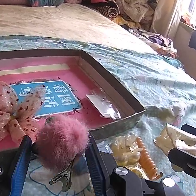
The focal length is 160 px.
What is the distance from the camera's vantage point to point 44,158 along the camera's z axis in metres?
0.097

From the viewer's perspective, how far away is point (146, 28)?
1.818 m

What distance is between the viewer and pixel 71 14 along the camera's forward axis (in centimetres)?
96.5

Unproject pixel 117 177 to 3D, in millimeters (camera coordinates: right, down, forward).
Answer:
(12, 40, 77)

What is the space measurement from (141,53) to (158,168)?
1.659 feet

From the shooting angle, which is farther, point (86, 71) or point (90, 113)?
point (86, 71)

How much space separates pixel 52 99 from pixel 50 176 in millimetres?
138

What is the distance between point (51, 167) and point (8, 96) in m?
0.139

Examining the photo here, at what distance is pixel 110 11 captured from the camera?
5.058 feet

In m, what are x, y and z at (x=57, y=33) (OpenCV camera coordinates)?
(-0.143, -0.243, 0.561)

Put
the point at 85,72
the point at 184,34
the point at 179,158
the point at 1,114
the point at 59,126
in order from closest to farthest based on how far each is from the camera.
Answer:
1. the point at 59,126
2. the point at 179,158
3. the point at 1,114
4. the point at 85,72
5. the point at 184,34

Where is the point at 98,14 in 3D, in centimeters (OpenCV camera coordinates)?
(3.6, -69.3, 123.5)

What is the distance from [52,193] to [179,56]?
1.977m

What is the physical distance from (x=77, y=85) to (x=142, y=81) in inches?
7.44

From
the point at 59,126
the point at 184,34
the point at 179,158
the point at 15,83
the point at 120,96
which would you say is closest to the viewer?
the point at 59,126

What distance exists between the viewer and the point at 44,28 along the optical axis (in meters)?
0.567

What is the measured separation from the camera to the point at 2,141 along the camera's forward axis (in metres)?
0.168

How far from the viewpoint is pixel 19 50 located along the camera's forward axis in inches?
11.88

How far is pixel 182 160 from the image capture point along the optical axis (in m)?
0.144

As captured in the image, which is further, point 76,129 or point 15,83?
point 15,83

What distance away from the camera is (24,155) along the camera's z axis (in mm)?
89

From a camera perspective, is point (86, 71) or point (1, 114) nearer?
point (1, 114)

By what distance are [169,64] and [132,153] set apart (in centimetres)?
65.2
